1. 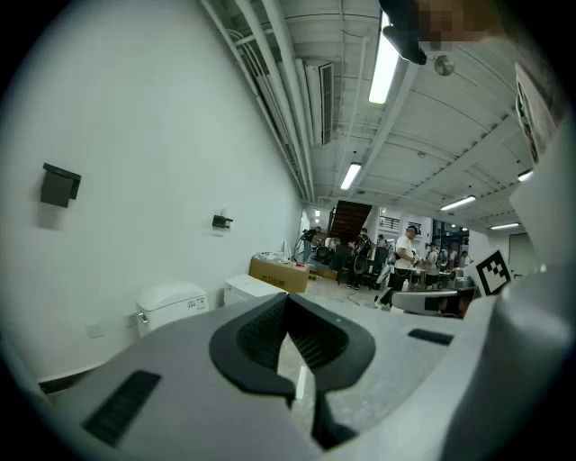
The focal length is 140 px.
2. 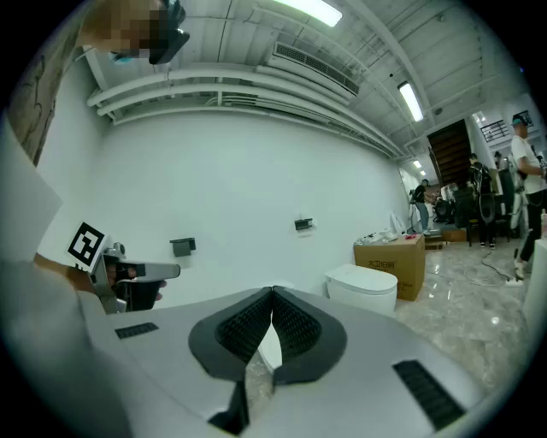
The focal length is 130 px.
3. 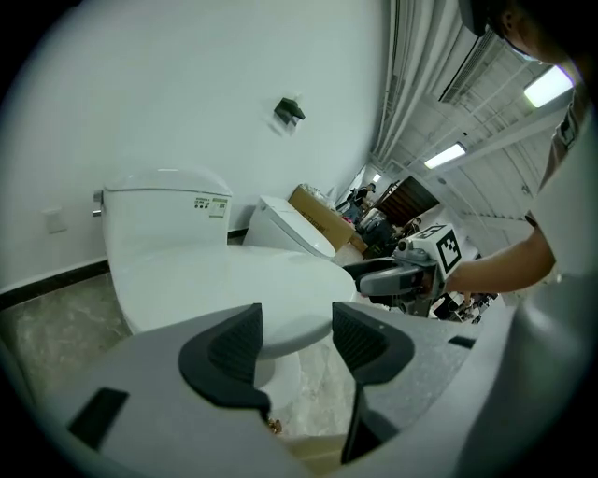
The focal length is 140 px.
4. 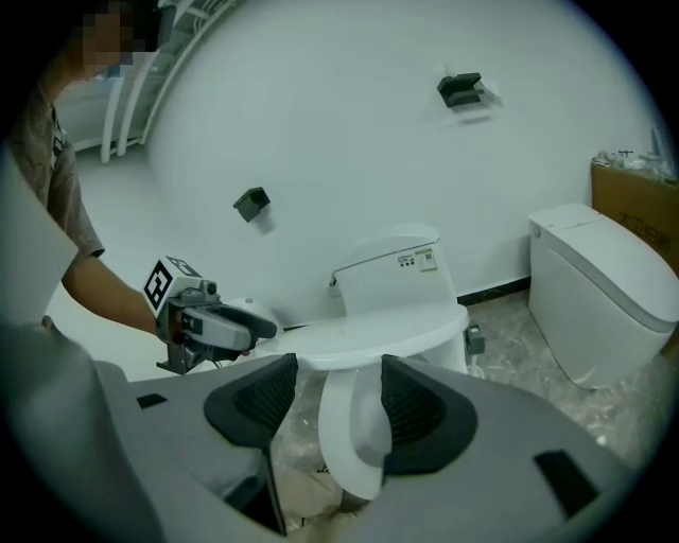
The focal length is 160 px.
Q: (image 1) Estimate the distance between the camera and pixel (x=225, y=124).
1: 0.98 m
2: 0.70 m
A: 1
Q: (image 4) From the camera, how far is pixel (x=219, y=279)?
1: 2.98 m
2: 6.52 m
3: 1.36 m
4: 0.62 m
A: 3
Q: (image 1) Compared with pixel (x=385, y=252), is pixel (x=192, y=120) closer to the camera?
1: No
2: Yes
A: 2
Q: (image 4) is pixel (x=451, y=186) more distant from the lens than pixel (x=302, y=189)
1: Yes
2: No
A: 2
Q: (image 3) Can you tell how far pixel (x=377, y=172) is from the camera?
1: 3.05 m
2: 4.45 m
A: 2
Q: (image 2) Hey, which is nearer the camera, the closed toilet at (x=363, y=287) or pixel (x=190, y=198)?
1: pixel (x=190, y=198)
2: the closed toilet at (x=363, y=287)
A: 2
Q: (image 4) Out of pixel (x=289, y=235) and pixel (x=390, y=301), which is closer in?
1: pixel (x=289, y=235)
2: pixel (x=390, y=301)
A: 2
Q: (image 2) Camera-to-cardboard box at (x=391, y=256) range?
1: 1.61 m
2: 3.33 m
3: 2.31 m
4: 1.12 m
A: 4
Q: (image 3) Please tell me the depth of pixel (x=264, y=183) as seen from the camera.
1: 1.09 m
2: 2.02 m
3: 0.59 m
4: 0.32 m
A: 1
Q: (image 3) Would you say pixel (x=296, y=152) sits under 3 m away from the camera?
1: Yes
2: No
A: 1
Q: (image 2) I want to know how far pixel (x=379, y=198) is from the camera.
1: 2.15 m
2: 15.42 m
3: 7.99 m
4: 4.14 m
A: 1
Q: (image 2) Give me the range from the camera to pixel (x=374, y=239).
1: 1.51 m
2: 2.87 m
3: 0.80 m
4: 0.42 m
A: 1
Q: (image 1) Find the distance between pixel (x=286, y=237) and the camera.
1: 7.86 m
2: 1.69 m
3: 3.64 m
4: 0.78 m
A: 3
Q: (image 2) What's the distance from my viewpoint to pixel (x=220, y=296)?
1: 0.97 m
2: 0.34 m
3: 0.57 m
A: 1
